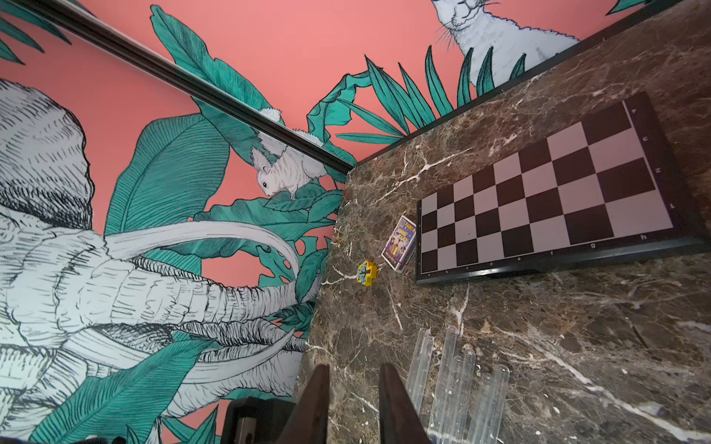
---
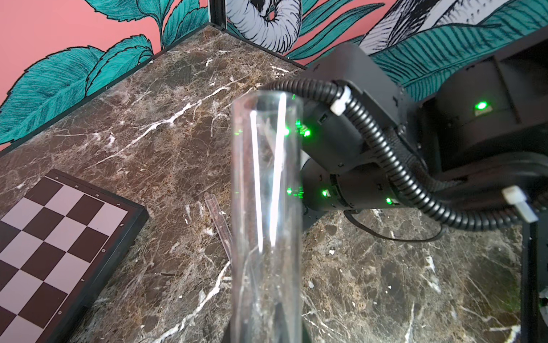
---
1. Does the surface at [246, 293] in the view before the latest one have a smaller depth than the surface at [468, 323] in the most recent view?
no
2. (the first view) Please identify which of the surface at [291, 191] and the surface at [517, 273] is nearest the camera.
surface at [517, 273]
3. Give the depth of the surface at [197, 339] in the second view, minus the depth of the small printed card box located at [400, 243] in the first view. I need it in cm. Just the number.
-21.6
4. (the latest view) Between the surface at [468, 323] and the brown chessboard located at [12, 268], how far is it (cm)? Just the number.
52.7
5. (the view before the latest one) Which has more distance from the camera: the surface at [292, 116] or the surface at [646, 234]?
surface at [292, 116]
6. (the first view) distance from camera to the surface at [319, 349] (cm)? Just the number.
63.2
